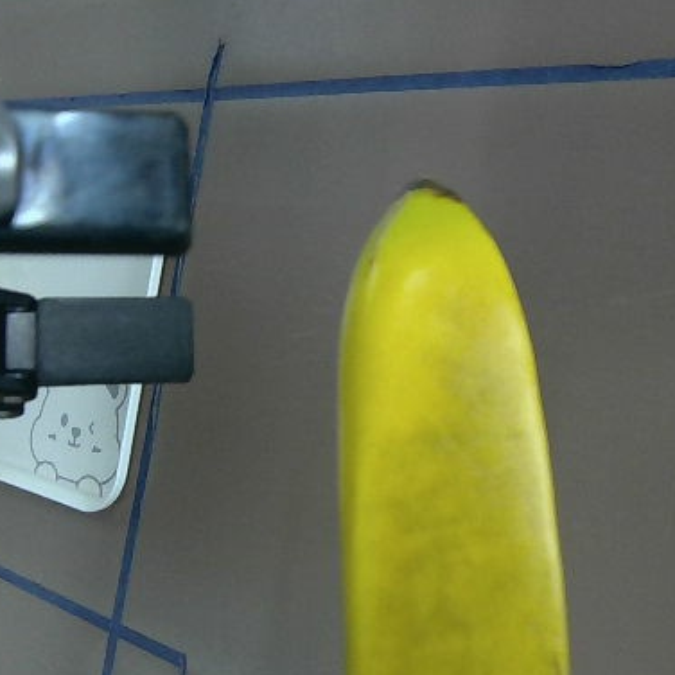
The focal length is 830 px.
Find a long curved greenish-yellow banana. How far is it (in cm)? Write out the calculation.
Location: (453, 566)
Edge pixels: (341, 503), (551, 497)
Apparent span = √((551 - 341)² + (503 - 497)²) = 210 px
True span ≈ 3.2 cm
Depth = focal length · true span / apparent span = 830 · 3.2 / 210 = 12.6 cm
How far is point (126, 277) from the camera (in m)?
0.637
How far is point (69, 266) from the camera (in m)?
0.677
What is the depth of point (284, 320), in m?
0.550
